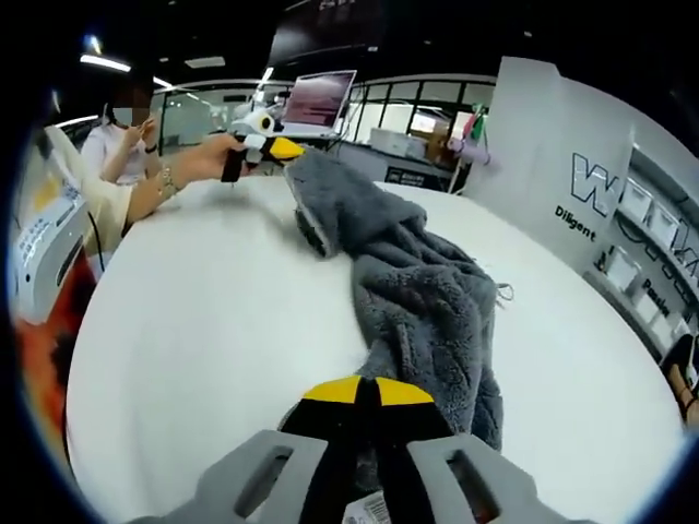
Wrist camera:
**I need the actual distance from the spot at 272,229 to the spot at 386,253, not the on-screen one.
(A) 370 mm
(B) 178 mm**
B

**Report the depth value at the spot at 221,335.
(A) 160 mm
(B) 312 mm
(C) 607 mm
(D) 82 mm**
A

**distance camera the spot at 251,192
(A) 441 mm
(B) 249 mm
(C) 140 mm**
A

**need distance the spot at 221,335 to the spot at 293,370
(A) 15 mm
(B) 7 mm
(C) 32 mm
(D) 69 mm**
D

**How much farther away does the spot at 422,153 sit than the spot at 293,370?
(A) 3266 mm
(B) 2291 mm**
B

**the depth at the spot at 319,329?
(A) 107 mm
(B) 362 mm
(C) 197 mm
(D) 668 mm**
C

